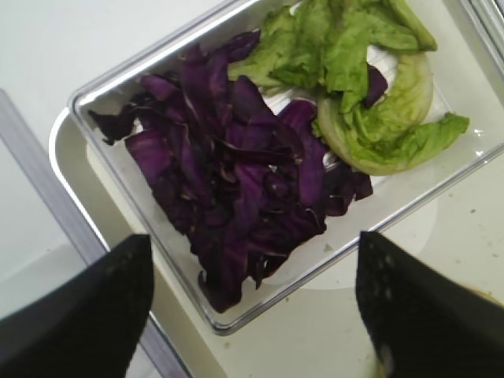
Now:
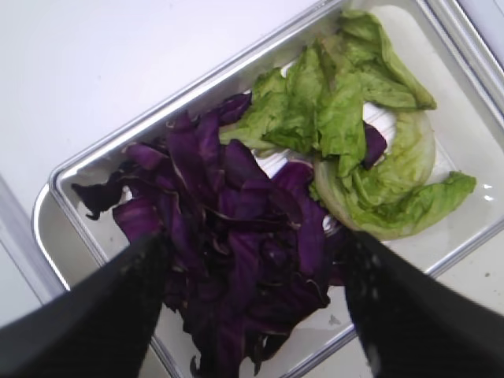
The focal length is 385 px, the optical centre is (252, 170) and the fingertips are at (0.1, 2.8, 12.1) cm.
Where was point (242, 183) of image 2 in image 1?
[249, 118]
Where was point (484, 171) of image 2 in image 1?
[477, 113]
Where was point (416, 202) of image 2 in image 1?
[411, 140]
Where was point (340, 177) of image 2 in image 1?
[342, 113]
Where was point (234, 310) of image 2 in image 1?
[238, 235]
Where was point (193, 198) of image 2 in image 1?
[202, 129]
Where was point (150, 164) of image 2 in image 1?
[163, 95]
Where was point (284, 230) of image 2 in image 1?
[287, 163]
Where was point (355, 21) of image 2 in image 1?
out of view
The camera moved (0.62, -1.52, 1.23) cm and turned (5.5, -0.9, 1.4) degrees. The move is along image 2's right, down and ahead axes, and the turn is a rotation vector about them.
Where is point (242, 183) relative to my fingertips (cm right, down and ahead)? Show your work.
In image 1: (249, 118)
Lens distortion: small
Corrected for the turn = (249, 118) rotated by (-5.5, 0.9, -1.4) degrees = (254, 155)
Shift in y = 155 - 183 = -28 px
Pixels from centre = 155 - 170 = -15 px
Depth = (focal length × move down - pixels from centre × move ahead) / shift = (385 × (-1.52) - (-15) × 1.23) / (-28) = (-585.2 - (-18.45)) / (-28) = -566.75 / (-28) = 20.2 cm
Right of the camera = (x - centre x) × depth / focal length = (242 - 252) × 20.2 / 385 = -0.5 cm
Down from the camera = (y - centre y) × depth / focal length = (183 - 170) × 20.2 / 385 = 0.7 cm
From the fingertips = (right, down, depth) - fingertips = (-0.5, 0.7, 20.2) - (0.1, 2.8, 12.1) = (-0.6, -2.1, 8.1) cm
Would the fingertips close on that exact spot? no
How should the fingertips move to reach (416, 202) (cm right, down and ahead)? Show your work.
In image 1: (411, 140)
Lens distortion: small
Corrected for the turn = (411, 140) rotated by (-5.5, 0.9, -1.4) degrees = (417, 173)
Shift in y = 173 - 202 = -29 px
Pixels from centre = 173 - 170 = 3 px
Depth = (focal length × move down - pixels from centre × move ahead) / shift = (385 × (-1.52) - 3 × 1.23) / (-29) = (-585.2 - 3.69) / (-29) = -588.89 / (-29) = 20.3 cm
Right of the camera = (x - centre x) × depth / focal length = (416 - 252) × 20.3 / 385 = 8.6 cm
Down from the camera = (y - centre y) × depth / focal length = (202 - 170) × 20.3 / 385 = 1.7 cm
From the fingertips = (right, down, depth) - fingertips = (8.6, 1.7, 20.3) - (0.1, 2.8, 12.1) = (8.5, -1.1, 8.2) cm
Would the fingertips close on that exact spot? no
